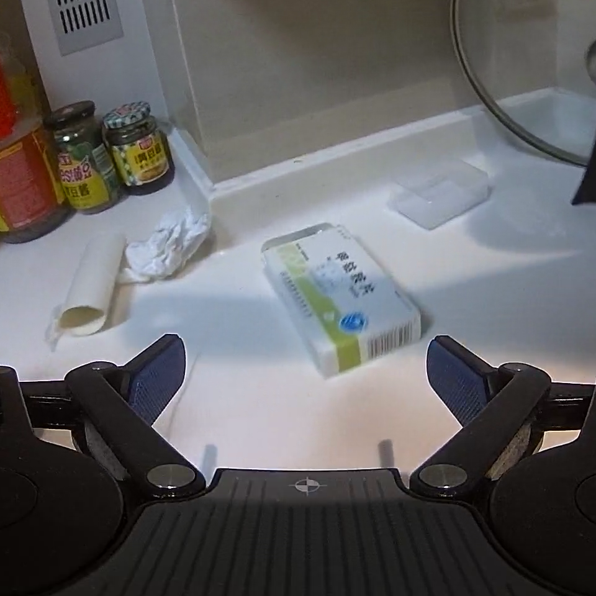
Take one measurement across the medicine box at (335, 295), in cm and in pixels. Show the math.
Real size: about 7.5 cm
Edge pixels: (291, 321), (383, 268)
Apparent size = sqrt((383 - 291)^2 + (321 - 268)^2) = 106 px
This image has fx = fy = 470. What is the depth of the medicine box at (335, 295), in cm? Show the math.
Distance from the camera = focal length * real size / apparent size = 470 * 7.5 / 106 = 33.3 cm
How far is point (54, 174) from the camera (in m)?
0.485
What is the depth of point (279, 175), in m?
0.405
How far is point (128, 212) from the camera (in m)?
0.506
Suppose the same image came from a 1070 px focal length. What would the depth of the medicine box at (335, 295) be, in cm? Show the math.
Distance from the camera = focal length * real size / apparent size = 1070 * 7.5 / 106 = 75.7 cm
